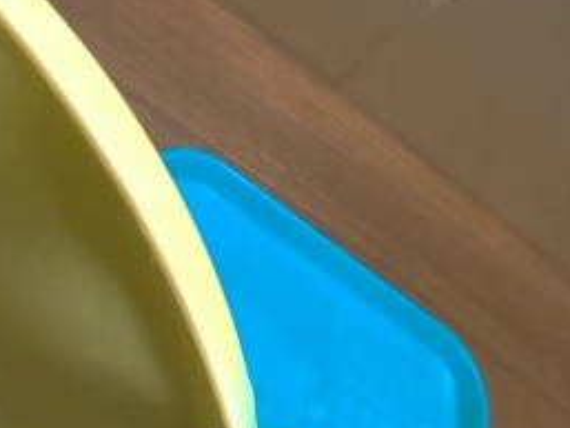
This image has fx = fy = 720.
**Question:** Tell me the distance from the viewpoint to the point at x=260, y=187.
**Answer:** 48.7 cm

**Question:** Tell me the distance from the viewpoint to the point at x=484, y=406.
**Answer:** 51.9 cm

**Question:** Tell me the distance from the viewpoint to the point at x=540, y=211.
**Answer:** 70.0 cm

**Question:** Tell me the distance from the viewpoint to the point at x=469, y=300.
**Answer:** 61.2 cm

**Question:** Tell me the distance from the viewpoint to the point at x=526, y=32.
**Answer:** 58.2 cm

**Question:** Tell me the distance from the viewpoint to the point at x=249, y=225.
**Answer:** 48.3 cm

